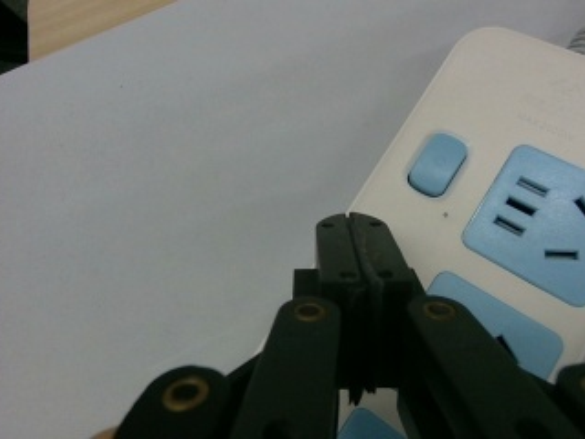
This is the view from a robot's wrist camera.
Query: How far does the blue switch at 436,163 lie from the point of view of this shot?
[A] 22.9 cm
[B] 11.0 cm
Result: B
Query: From the camera's point of view, is the surface at 13,386 or the surface at 373,421 farther away?
[A] the surface at 13,386
[B] the surface at 373,421
Result: A
Query: What's the distance from my viewpoint to the surface at 8,289?
[A] 51.8 cm
[B] 18.2 cm
[C] 30.7 cm
Result: B
Query: From this vantage point, how far off is the surface at 414,125?
[A] 17.7 cm
[B] 7.8 cm
[C] 11.7 cm
Result: C
Query: The surface at 260,161 and the surface at 483,189: which of them is farther from the lens?
[A] the surface at 483,189
[B] the surface at 260,161
Result: B
Query: Is the surface at 571,117 more distant from the camera than 20 cm?
[A] Yes
[B] No
Result: B
Query: How far is the surface at 571,117 located from the blue switch at 436,163?
[A] 2.6 cm
[B] 5.7 cm
[C] 3.9 cm
Result: C
